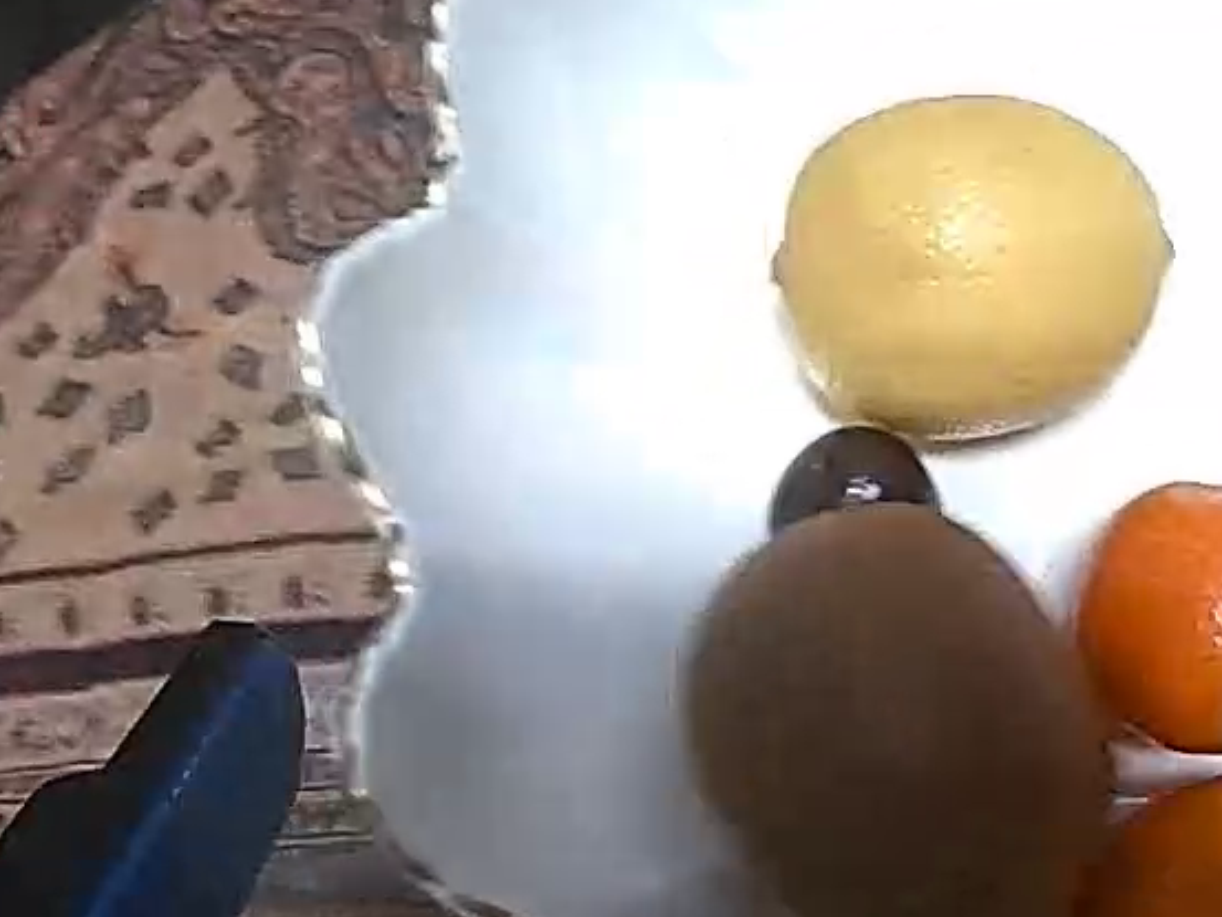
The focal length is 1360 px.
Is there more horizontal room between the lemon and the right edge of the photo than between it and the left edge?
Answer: no
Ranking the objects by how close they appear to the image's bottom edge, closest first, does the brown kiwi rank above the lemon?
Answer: yes
